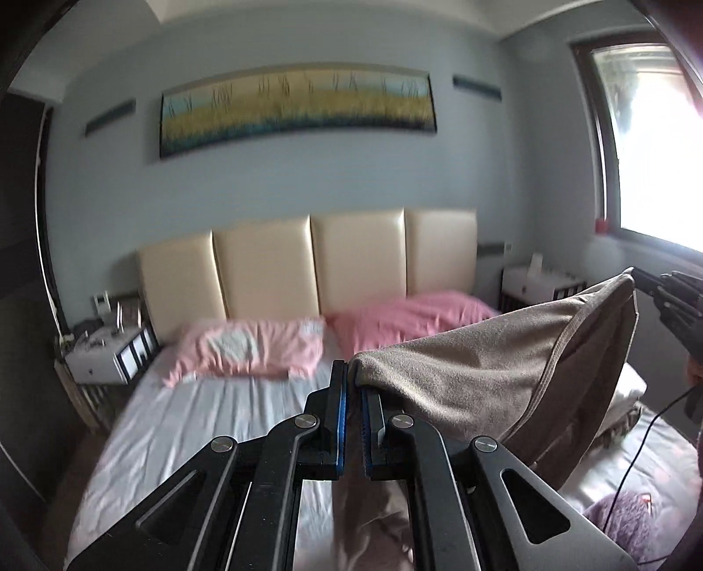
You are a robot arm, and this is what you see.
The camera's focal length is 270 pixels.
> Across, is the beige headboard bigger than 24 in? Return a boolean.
False
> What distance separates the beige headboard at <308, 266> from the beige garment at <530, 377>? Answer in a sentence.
The beige headboard at <308, 266> and the beige garment at <530, 377> sit about 46.5 in from each other.
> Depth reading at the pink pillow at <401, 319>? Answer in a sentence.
The pink pillow at <401, 319> appears at a camera distance of 43.0 in.
